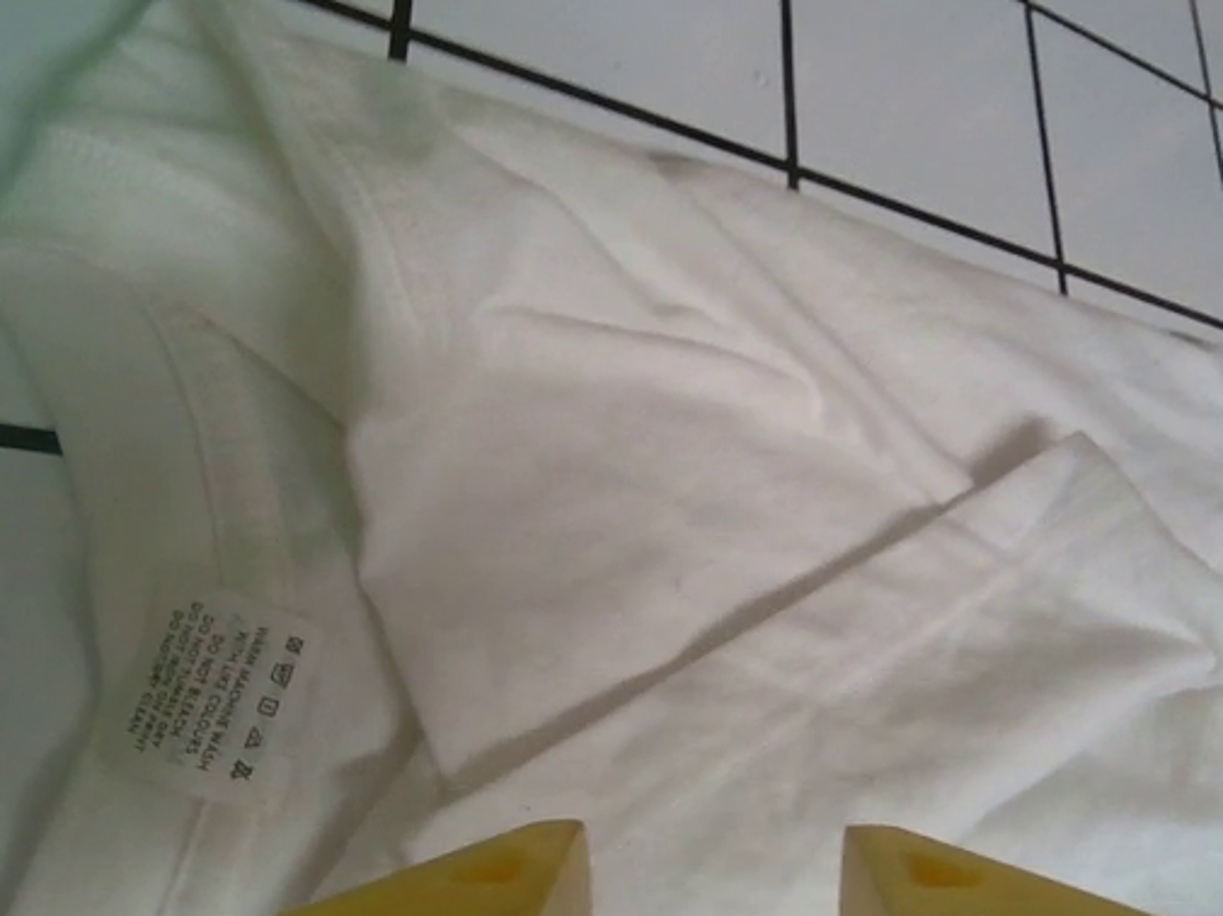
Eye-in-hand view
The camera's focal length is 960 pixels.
Q: Would you mind estimating how wide the white sewn-in care label located at (224, 672) is? Measure in inches. Round it. Digits only.
A: 1
Q: Which is nearest the camera out of the white sewn-in care label located at (224, 672) and the fabric located at (778, 527)?
A: white sewn-in care label
